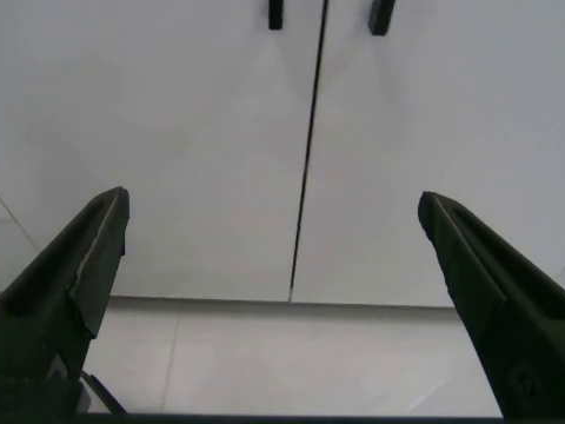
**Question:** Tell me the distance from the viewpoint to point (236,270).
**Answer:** 22.9 in

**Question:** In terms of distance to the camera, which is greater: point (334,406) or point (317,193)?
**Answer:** Point (334,406)

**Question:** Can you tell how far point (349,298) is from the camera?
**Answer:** 25.0 in

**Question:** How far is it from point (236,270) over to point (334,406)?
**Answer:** 11.3 in

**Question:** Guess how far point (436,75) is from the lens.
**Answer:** 13.8 in

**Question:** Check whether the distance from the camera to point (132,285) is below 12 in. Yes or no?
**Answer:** No

